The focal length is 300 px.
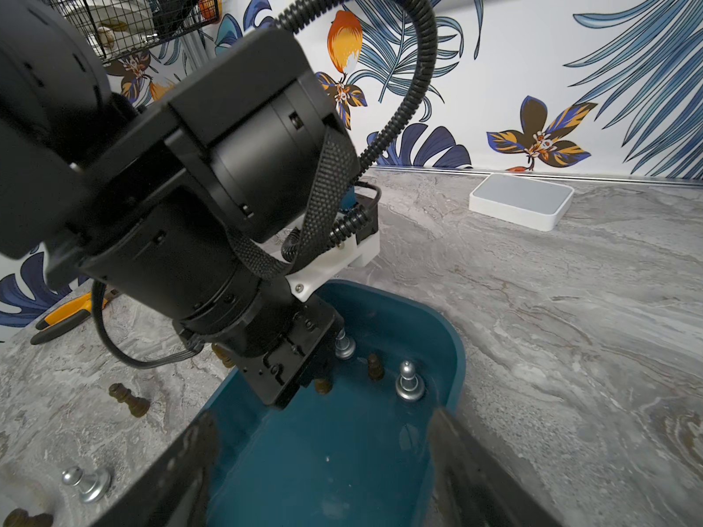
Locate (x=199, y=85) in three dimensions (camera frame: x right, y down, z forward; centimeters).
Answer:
(-5.0, -5.4, 9.1)

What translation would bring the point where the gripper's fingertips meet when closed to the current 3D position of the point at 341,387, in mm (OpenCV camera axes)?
(-3, 62, 191)

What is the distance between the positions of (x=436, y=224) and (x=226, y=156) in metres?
0.377

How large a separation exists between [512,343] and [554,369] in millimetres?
35

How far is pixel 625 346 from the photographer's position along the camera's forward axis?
276mm

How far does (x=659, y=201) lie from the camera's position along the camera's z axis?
1.285 ft

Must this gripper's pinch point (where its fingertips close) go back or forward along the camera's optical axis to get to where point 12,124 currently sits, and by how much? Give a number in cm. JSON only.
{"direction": "back", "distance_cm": 2.2}

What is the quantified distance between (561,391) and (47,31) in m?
0.362

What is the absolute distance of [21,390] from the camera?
0.351 metres

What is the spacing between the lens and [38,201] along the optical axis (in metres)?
0.084

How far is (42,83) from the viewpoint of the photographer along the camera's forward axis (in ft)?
0.265

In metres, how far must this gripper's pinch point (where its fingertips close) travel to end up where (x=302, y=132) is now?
0.095

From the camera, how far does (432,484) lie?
0.177 metres

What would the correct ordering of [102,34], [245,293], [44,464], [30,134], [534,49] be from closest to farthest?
[30,134], [245,293], [44,464], [534,49], [102,34]

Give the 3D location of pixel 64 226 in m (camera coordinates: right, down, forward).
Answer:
(-0.107, -0.013, 0.100)

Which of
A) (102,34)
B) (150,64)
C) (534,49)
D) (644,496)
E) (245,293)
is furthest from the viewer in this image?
(150,64)

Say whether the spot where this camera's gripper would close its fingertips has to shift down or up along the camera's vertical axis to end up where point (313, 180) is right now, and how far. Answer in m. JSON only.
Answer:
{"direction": "up", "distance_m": 0.080}

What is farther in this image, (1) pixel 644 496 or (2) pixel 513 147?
(2) pixel 513 147

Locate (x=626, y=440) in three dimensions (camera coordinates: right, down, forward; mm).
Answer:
(193, 116, 229)

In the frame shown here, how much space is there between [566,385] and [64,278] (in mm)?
341

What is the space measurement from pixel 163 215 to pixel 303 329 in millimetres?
103

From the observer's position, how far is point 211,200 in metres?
0.111

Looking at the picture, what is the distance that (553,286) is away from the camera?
1.086 ft

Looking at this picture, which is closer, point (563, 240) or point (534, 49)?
point (563, 240)

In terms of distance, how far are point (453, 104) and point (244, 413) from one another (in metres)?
0.524

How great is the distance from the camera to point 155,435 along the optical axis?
28.2 centimetres

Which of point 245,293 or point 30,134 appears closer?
point 30,134
